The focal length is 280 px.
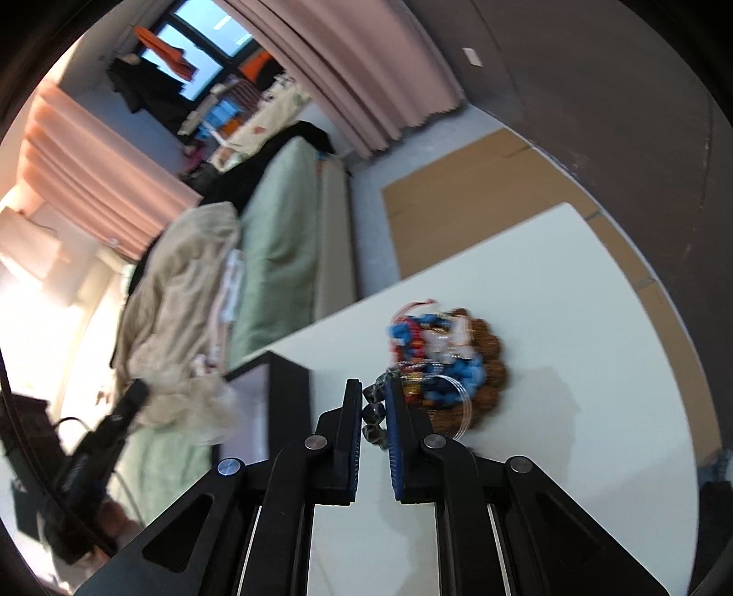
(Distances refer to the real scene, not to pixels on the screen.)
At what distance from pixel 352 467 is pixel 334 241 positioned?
0.85 metres

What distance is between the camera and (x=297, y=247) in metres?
0.68

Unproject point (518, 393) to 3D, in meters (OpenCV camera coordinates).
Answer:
(0.099, 0.052, 0.165)

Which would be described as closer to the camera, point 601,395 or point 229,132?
point 601,395

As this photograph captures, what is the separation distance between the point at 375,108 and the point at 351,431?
1536 millimetres

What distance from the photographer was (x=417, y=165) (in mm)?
1172

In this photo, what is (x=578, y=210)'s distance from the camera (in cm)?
61.3

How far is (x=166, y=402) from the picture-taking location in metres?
0.17

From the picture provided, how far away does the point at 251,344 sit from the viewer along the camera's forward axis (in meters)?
0.43

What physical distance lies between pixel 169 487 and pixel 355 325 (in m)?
0.50

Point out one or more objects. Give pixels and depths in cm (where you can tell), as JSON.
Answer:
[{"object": "black box", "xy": [289, 389], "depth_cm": 24.9}, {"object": "white table", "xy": [572, 321], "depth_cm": 15.9}, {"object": "dark green bead bracelet", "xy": [373, 410]}]

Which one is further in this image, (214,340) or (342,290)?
(342,290)

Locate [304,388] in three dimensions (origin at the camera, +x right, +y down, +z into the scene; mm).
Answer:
(-66, 72, 269)

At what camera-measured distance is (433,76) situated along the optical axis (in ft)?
3.33

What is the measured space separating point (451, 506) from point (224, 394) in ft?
0.70

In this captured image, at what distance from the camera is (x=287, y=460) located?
0.07m

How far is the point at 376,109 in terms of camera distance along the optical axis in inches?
45.90

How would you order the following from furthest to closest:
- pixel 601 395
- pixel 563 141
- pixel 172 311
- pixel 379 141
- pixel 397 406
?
pixel 379 141 > pixel 563 141 > pixel 172 311 > pixel 601 395 > pixel 397 406
